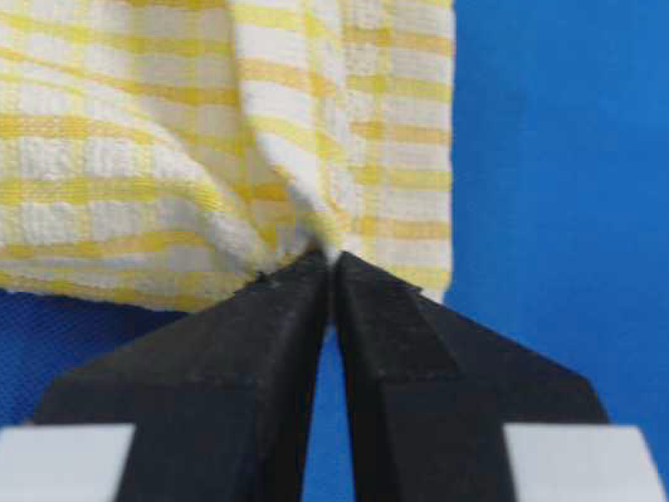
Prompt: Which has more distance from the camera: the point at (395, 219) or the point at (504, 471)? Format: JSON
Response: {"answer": "point at (395, 219)"}

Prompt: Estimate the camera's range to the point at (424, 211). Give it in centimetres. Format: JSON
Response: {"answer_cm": 18.9}

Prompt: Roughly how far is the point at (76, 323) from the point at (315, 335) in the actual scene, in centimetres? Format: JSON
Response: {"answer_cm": 6.9}

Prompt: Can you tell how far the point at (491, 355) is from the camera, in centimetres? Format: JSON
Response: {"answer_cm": 10.1}

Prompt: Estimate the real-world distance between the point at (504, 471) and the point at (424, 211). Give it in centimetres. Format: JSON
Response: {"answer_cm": 12.1}

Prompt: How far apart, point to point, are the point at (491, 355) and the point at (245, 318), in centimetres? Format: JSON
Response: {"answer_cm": 3.4}

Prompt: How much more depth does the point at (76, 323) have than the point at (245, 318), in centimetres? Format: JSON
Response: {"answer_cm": 6.4}

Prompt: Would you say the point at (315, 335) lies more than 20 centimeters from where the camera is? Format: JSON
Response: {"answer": false}

